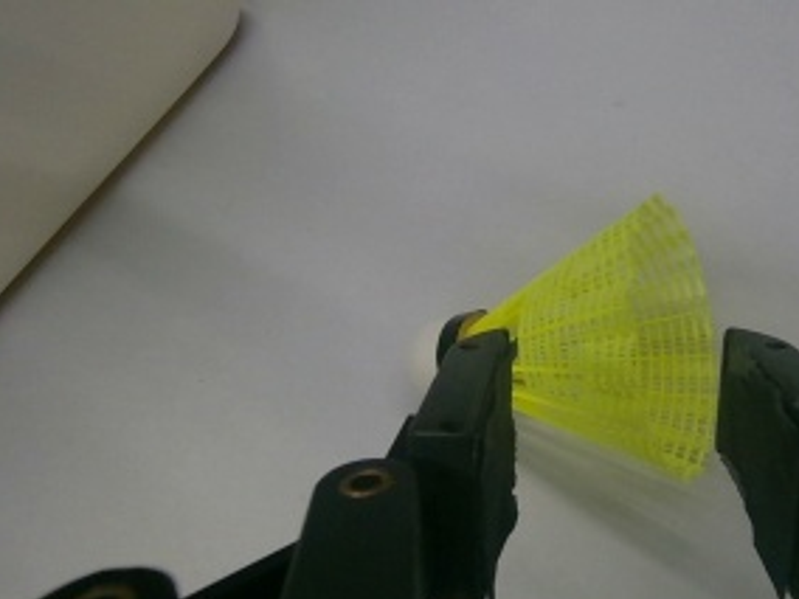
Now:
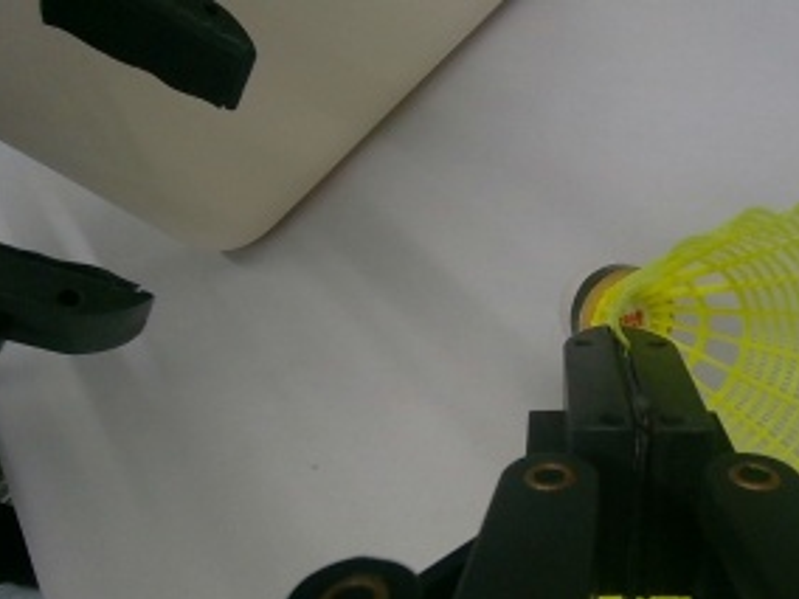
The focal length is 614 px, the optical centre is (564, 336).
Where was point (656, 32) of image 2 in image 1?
[354, 114]
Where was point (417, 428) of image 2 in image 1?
out of view
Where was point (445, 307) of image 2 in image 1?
[136, 474]
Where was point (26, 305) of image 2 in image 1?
moved
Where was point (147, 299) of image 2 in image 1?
moved
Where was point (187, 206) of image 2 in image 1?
out of view
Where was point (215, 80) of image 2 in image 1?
moved
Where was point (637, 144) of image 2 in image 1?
[342, 243]
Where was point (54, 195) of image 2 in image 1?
out of view
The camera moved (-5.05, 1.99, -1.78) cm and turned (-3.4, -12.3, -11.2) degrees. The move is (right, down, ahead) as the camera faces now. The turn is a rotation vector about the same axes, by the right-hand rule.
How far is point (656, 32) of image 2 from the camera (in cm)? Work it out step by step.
In image 1: (354, 114)
Lens distortion: small
With the camera's turn undone = (354, 114) rotated by (3.4, 12.3, 11.2) degrees = (538, 58)
Shift in x = 538 - 656 = -118 px
Pixels from centre = 538 - 564 = -26 px
Depth = (focal length * move right - pixels from centre * move ahead) / shift = (614 * (-5.05) - (-26) * (-1.78)) / (-118) = (-3100.7 - 46.28) / (-118) = -3146.98 / (-118) = 26.7 cm
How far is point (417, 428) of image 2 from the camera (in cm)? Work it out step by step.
In image 1: out of view, so can't triangulate
Depth ≈ 21.9 cm
